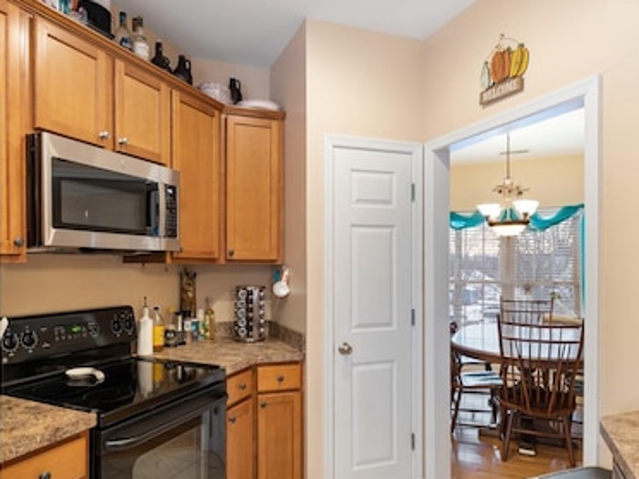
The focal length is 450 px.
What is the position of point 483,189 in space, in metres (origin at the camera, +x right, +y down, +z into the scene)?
(2.00, -0.59, 5.89)

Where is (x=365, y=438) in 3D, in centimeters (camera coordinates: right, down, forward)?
(25, 114, 251)

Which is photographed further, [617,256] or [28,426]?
[617,256]

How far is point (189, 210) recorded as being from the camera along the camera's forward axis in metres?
2.36

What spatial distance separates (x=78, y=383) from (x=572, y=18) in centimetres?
244

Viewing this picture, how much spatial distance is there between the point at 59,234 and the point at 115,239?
0.94ft

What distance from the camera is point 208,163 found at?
250cm

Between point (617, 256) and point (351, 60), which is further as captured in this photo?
point (351, 60)

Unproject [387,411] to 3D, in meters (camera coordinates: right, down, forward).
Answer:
(0.38, 1.01, 2.58)

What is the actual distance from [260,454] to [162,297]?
106 cm

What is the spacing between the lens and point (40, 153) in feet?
5.00

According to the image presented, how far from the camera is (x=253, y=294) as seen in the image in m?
2.72

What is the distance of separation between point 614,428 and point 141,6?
2.71 metres

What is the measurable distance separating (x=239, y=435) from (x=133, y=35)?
2.06m

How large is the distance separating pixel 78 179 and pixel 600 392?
212 cm

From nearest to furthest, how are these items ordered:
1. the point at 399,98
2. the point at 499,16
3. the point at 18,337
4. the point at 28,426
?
the point at 28,426 → the point at 18,337 → the point at 499,16 → the point at 399,98

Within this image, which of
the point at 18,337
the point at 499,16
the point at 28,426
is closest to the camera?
the point at 28,426

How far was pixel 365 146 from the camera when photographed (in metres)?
2.61

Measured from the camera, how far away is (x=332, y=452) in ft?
7.93

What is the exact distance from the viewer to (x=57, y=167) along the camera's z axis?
1583 millimetres

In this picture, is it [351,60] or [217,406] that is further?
[351,60]

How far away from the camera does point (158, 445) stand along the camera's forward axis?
1572 millimetres

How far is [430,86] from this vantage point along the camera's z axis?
2766 mm
